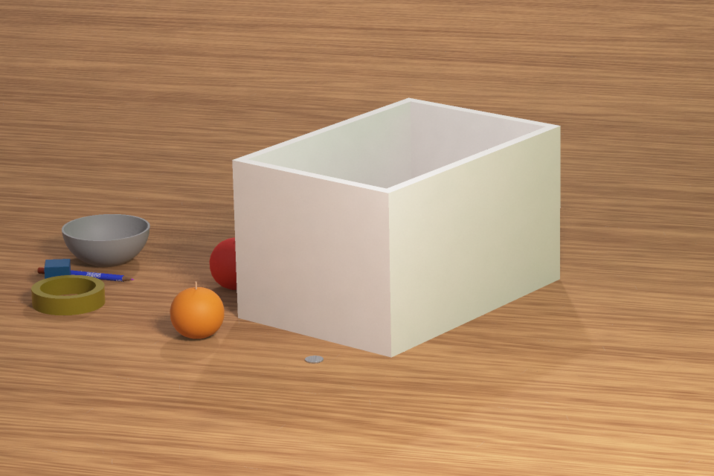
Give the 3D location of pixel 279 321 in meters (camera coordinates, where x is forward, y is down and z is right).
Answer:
(3.603, 0.110, -0.103)

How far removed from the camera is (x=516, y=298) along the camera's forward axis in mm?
3698

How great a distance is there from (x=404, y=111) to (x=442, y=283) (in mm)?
372

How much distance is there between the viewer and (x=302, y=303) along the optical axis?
356.8cm

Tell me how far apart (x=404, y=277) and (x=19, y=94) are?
4.885ft

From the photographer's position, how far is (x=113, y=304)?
371.2 cm

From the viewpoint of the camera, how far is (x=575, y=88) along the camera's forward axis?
474.5 cm

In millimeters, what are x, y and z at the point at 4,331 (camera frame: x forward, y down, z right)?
(3618, 124, -468)

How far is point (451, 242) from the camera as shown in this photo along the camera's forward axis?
139.93 inches

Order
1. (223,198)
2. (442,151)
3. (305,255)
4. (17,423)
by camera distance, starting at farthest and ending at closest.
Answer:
(223,198) → (442,151) → (305,255) → (17,423)

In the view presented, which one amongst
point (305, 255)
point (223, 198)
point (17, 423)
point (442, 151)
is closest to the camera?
point (17, 423)

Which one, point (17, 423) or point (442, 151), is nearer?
point (17, 423)

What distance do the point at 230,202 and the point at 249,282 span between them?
54.3 cm

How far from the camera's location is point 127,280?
379.9cm

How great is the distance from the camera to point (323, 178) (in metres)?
3.495

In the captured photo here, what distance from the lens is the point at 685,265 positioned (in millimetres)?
3818

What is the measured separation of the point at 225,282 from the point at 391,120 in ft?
1.088

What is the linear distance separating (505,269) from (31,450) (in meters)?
0.762

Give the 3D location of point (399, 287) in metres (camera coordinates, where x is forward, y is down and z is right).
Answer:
(3.481, 0.063, 0.055)

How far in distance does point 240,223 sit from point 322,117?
3.355ft

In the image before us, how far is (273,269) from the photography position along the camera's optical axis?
3586 mm

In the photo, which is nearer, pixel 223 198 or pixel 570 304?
pixel 570 304

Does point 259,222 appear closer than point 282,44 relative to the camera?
Yes
